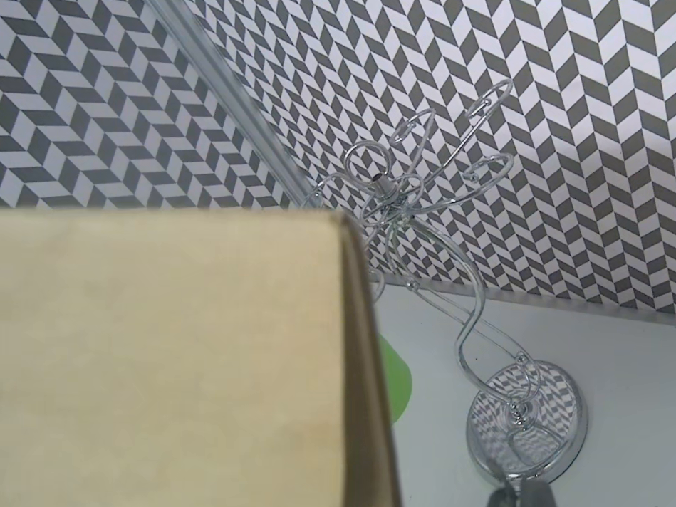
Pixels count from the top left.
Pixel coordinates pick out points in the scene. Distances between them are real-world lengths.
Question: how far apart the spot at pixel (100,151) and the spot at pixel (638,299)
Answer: 70.7 cm

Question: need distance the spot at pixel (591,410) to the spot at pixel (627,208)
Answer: 21.4 cm

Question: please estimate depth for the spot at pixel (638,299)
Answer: 52.1 cm

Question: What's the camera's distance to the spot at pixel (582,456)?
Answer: 46.0 cm

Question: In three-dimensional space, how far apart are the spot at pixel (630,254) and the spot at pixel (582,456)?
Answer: 21.6 cm

